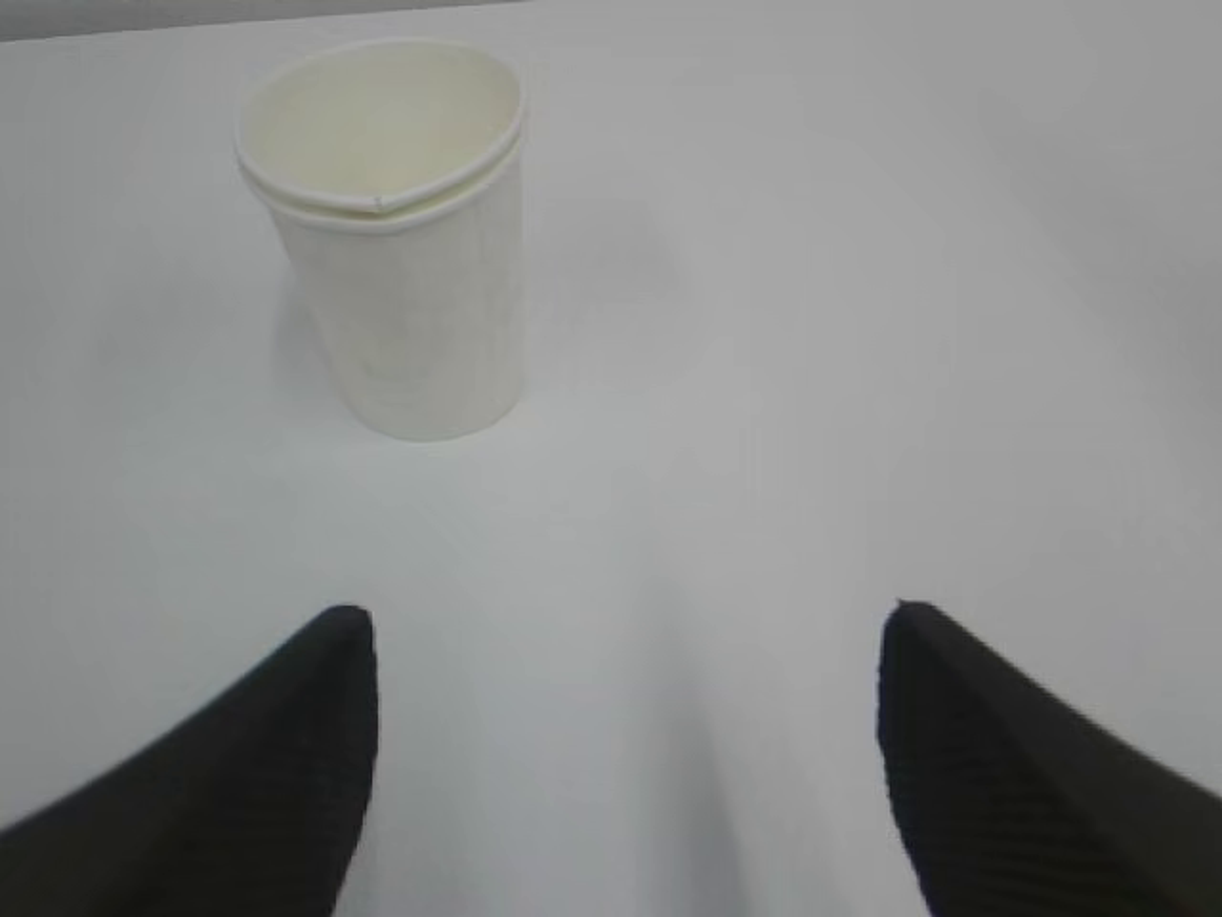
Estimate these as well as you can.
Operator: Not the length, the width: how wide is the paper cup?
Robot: 5.7 cm
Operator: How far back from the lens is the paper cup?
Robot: 20.2 cm
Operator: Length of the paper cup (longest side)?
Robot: 10.1 cm
